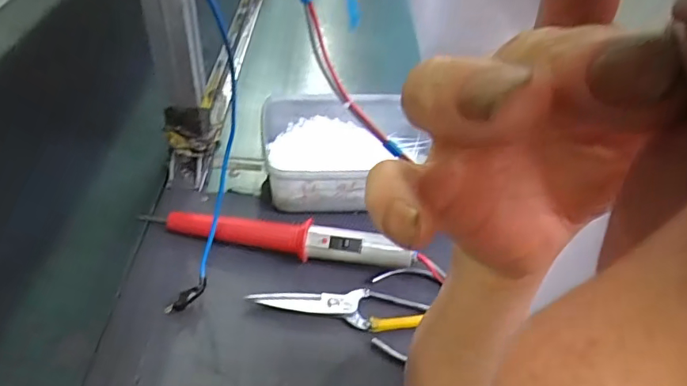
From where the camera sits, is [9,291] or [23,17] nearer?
[9,291]

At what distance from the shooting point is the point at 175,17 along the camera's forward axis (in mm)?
468

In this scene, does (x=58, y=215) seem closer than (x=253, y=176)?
Yes

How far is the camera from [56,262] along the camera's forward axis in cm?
46.5

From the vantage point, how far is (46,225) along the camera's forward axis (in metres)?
0.490

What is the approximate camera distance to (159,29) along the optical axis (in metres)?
0.482

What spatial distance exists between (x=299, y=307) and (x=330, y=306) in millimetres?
29

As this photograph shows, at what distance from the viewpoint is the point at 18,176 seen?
516 mm

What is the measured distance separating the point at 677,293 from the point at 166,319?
40.9cm

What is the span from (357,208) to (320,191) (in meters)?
0.053

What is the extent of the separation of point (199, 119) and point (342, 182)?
0.175m

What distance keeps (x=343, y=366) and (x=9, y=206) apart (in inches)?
14.75

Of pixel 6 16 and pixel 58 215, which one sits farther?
pixel 6 16

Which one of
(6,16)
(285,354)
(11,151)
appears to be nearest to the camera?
(285,354)

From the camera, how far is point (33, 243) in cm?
47.6

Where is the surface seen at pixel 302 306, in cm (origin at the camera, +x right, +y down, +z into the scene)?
(-3.8, 10.5, 44.9)

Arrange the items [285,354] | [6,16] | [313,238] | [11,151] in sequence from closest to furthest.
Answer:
[285,354] < [313,238] < [11,151] < [6,16]

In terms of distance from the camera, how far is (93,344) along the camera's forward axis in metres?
0.413

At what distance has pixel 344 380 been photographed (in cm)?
41.2

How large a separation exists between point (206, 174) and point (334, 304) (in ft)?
0.789

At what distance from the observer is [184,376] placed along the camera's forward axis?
404 mm

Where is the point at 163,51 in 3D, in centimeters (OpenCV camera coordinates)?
(-18.8, -14.8, 50.5)

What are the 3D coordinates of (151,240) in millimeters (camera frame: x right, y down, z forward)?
(-195, 48, 494)
